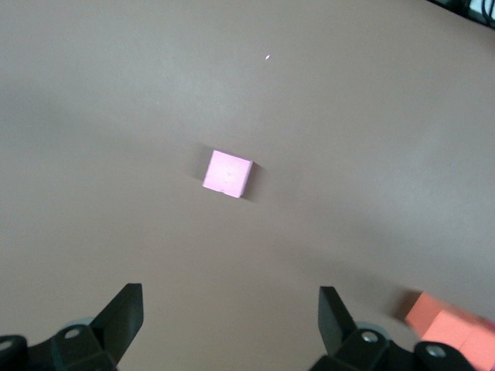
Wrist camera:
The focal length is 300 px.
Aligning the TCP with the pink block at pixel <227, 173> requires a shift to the left.
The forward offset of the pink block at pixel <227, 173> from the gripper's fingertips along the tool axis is 32 cm.
